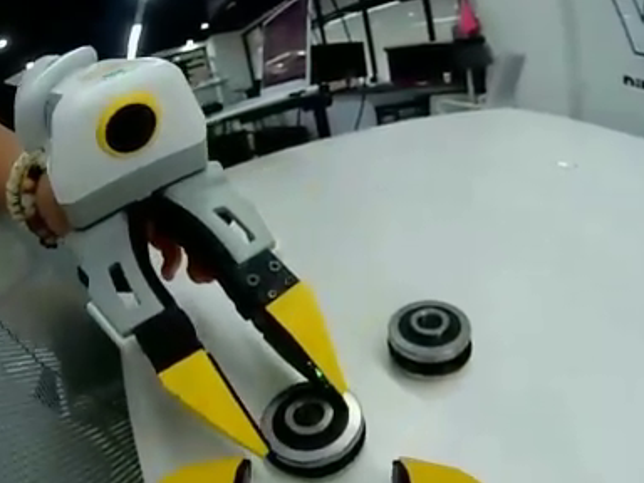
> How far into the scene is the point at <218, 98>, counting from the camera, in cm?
The estimated depth of the point at <218, 98> from the camera is 401.1 cm.
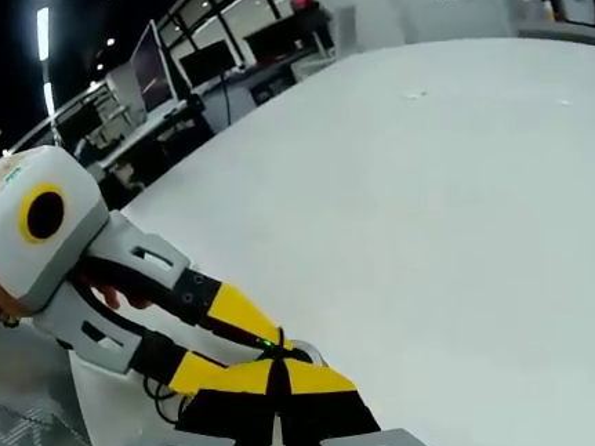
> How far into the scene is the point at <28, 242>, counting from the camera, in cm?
The estimated depth of the point at <28, 242> from the camera is 8.6 cm.
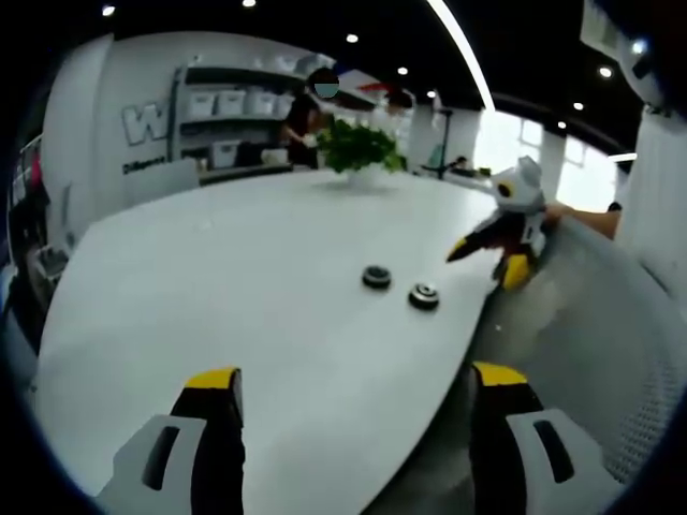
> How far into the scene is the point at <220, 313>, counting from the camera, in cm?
The estimated depth of the point at <220, 313> from the camera is 24.5 cm.
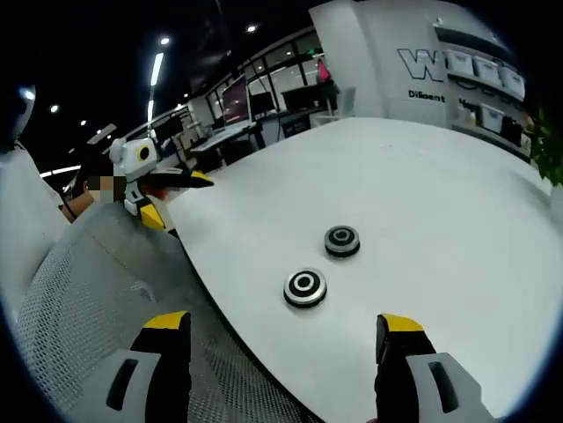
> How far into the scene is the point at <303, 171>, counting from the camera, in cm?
The estimated depth of the point at <303, 171> from the camera is 43.3 cm.
